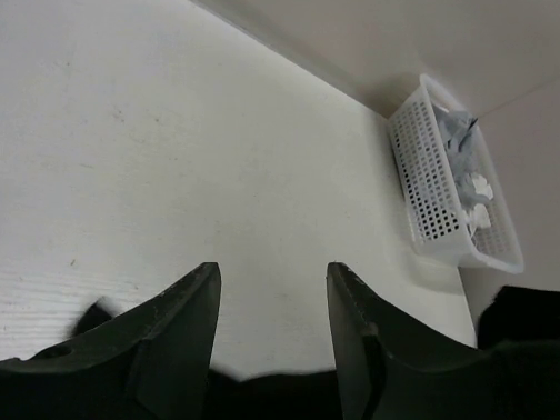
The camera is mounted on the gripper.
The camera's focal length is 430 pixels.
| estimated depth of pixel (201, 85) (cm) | 50.9 |
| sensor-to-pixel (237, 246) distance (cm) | 45.4 |
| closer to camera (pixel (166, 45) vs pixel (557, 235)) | pixel (166, 45) |
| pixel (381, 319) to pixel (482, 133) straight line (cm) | 93.7 |
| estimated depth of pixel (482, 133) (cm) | 91.4 |
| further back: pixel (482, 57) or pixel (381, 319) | pixel (482, 57) |
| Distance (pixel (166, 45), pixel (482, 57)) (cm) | 54.5 |
